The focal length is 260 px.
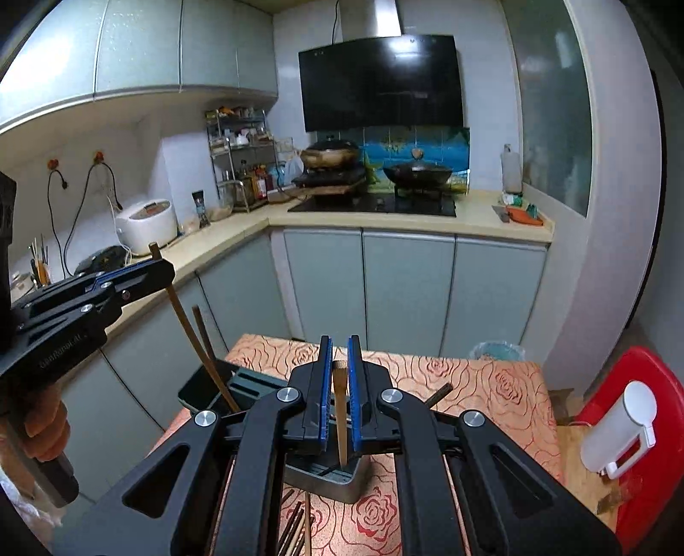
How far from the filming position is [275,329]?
1.319 meters

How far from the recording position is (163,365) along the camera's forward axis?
68.8 centimetres

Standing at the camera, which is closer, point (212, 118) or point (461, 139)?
point (212, 118)

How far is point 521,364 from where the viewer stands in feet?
1.355

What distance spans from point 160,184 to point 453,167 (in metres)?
1.519

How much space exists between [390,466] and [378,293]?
0.871 m

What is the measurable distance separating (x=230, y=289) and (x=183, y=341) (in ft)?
0.967

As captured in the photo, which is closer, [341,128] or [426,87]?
[426,87]

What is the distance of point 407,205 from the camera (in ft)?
3.588

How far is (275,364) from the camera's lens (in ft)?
1.668

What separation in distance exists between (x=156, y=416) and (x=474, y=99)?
1.963m

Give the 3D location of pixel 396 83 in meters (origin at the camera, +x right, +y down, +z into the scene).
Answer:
(0.281, -0.985, 1.021)

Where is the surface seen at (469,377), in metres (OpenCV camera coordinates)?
(0.239, 0.177, 0.421)

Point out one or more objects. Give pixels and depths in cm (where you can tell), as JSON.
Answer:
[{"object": "light wooden chopstick", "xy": [340, 410]}, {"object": "cloth", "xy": [470, 385], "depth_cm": 40.3}]

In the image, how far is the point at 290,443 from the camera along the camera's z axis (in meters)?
0.061

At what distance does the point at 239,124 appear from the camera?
3.987 feet

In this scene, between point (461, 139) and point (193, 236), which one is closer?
point (193, 236)

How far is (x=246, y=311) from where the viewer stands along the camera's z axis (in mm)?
1091
